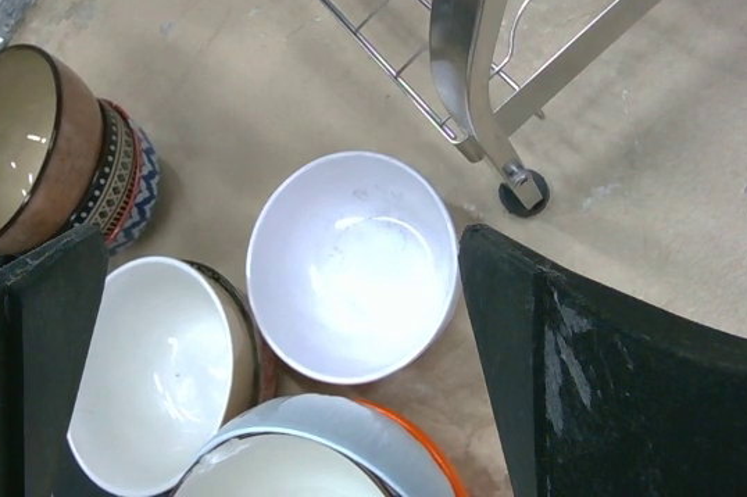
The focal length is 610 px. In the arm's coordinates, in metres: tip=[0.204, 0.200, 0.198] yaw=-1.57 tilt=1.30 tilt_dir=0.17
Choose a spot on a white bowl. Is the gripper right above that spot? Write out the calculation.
White bowl: pixel (353, 243)
Spot straight below the gripper: (483, 316)
Gap right in the image ≈ -0.064 m
Gap up in the image ≈ 0.043 m
Image right, in the arm's axes = (cos(yaw), sin(yaw)) = (cos(-1.57), sin(-1.57)) = (0.001, -1.000)
Image up, in the arm's axes = (-sin(yaw), cos(yaw)) = (1.000, 0.001)
Move = gap right · image right + gap up · image up = -0.064 · (0.001, -1.000) + 0.043 · (1.000, 0.001) = (0.043, 0.064) m
Target = tip + move = (0.204, 0.200) + (0.043, 0.064) = (0.247, 0.264) m
Length of the move = √(0.043² + 0.064²) = 0.077 m
Lined up (within 0.02 m)? 0.077 ≥ 0.02, so no
